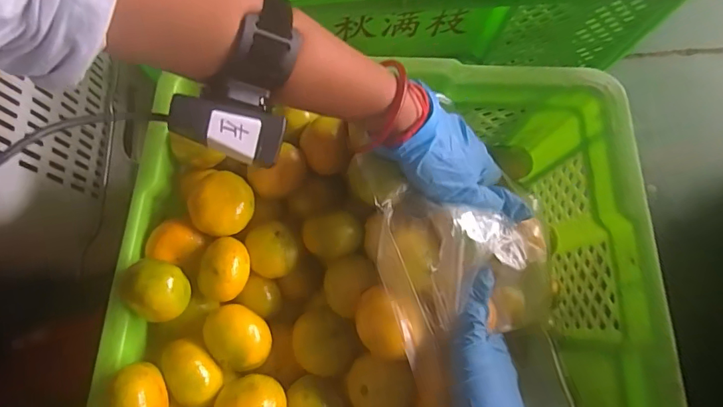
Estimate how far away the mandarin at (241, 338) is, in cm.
36.0
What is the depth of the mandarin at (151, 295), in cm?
33.8
